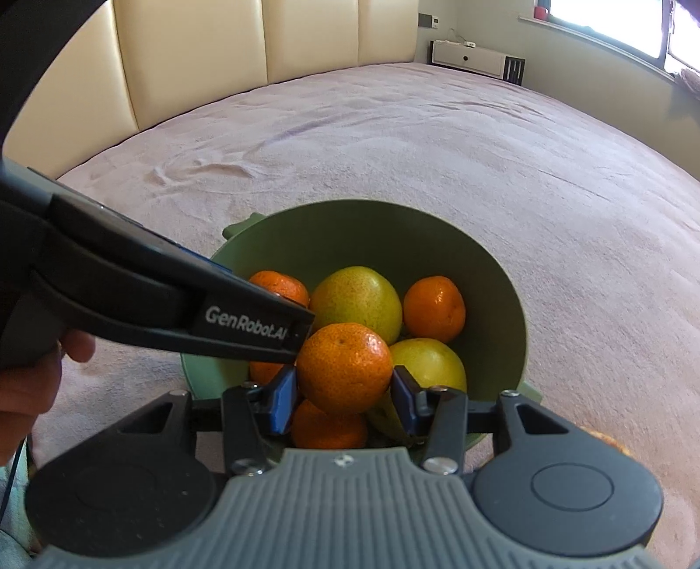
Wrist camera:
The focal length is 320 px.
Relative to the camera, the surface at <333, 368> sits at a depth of 5.1 inches.
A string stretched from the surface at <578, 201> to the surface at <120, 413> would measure 24.6 inches.
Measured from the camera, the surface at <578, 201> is 15.9 inches away.
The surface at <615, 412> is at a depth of 7.3 inches.
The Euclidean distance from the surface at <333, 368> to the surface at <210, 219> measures 12.0 inches.
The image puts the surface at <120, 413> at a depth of 8.0 inches.
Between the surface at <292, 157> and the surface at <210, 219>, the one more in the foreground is the surface at <210, 219>.
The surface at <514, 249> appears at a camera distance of 12.6 inches.
